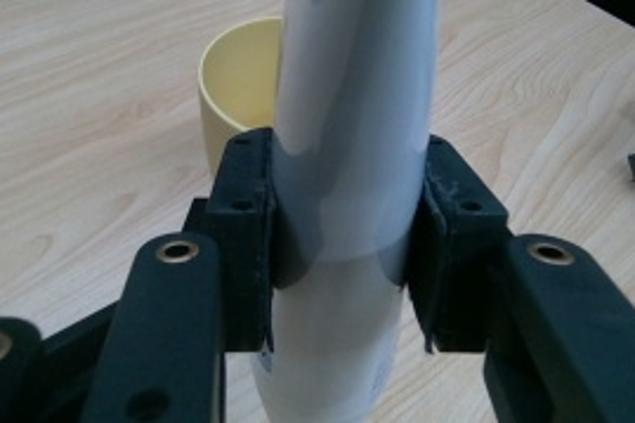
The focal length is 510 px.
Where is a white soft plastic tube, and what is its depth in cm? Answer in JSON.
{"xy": [357, 60], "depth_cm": 6.5}
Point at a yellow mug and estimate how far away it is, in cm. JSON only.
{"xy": [239, 64], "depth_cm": 27.6}
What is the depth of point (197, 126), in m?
0.339
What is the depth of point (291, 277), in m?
0.084
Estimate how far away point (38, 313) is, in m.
0.249
